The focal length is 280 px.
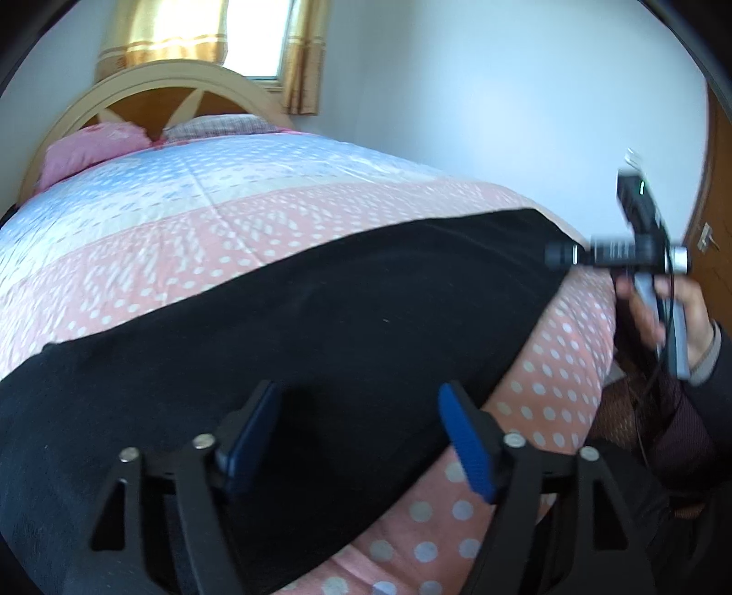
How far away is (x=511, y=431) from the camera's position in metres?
0.124

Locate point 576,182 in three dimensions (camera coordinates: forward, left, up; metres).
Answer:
(1.003, -1.139, 0.677)

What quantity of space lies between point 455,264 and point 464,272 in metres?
0.011

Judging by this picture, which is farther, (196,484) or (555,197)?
(555,197)

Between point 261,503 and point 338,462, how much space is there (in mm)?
36

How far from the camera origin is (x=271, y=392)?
3.92 inches

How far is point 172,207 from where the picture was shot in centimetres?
30.3

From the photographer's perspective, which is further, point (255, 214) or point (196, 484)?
point (255, 214)

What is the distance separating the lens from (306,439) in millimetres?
108

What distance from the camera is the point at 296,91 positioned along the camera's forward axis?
1.432 meters

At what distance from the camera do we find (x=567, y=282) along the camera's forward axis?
281mm

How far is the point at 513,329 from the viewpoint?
0.604 ft

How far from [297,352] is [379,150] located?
2.222m

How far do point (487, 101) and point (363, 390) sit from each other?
184.2 cm

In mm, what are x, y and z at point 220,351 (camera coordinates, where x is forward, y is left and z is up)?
(131, 70, -20)

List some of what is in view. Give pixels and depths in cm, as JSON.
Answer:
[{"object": "polka-dot bedspread", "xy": [549, 380], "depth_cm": 16.1}]

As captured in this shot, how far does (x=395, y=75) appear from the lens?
151.3 cm

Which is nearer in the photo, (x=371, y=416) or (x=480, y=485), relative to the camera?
(x=480, y=485)
